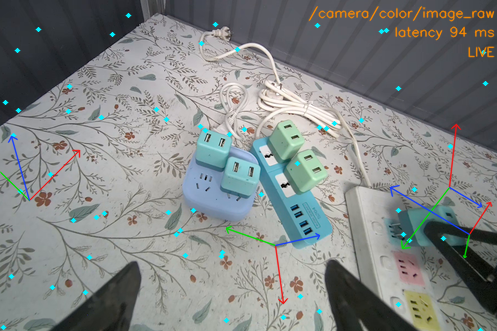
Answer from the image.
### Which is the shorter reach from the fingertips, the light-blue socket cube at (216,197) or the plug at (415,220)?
the light-blue socket cube

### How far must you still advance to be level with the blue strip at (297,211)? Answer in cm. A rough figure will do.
about 14 cm

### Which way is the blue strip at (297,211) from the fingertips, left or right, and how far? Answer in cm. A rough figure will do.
right by 9 cm

